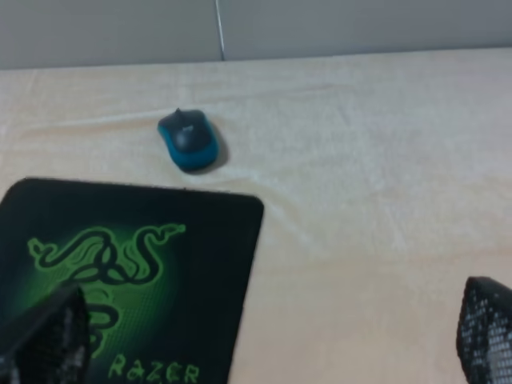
1. How distant is the mouse at <186, 138> from the gripper fingertips?
[A] 40.8 centimeters [B] 75.4 centimeters [C] 139.3 centimeters
[A]
